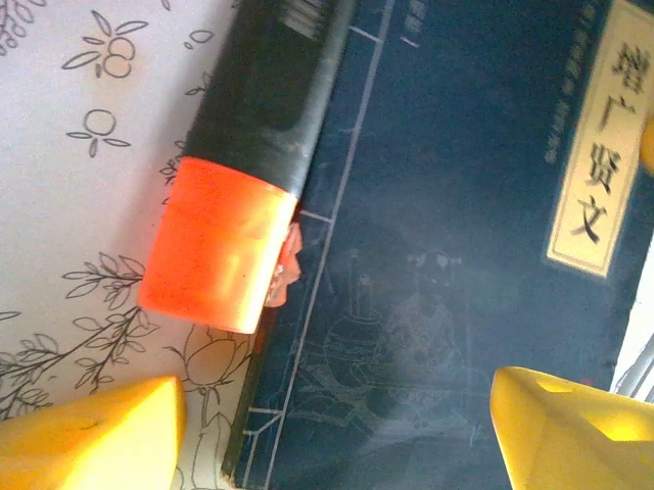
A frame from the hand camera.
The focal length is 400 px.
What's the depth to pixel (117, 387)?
about 3.4 in
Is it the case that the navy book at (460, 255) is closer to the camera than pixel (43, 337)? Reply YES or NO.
NO
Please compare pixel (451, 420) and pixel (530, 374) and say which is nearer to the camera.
pixel (530, 374)
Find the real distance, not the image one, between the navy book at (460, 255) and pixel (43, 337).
about 4.2 in
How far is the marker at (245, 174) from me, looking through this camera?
about 3.3 in
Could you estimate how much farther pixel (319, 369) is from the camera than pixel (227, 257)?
about 0.8 in
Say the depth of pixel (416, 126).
about 4.4 in
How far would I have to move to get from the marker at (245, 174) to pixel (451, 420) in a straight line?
about 3.7 in
